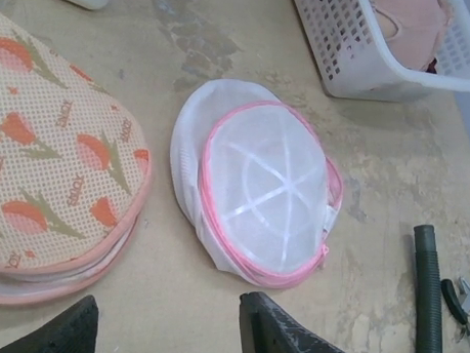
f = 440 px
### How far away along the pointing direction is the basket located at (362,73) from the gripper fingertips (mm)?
369

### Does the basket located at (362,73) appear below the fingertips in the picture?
no

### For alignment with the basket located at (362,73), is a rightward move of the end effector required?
yes

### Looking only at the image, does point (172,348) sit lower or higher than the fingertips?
lower

